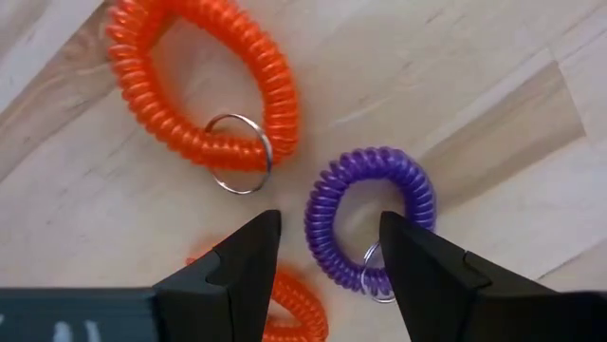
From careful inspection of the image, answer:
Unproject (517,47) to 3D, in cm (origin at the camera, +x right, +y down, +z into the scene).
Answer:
(6.3, -3.7, 9.0)

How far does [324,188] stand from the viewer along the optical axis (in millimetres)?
96

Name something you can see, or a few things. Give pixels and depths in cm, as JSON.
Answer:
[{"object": "purple keychain", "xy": [370, 223], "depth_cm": 10.9}, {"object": "orange keychain", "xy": [204, 86], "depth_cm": 8.5}]

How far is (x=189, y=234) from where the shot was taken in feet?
0.338

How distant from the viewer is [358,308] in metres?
0.126

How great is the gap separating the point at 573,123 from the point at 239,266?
11.7 centimetres

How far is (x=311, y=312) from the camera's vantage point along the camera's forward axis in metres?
0.117

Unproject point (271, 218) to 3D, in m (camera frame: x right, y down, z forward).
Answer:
(-0.011, 0.014, 0.097)

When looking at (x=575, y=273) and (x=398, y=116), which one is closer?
(x=398, y=116)

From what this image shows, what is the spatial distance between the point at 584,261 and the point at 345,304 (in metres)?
0.104

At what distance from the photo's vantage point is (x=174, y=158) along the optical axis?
0.302 feet

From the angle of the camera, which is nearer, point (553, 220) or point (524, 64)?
point (524, 64)

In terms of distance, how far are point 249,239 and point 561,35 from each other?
0.354ft

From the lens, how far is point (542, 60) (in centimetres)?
9.3

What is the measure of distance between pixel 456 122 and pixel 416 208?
0.031m

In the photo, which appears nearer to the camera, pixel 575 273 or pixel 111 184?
pixel 111 184

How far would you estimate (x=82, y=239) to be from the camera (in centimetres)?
10.0

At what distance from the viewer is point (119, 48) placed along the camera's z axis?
0.245 feet
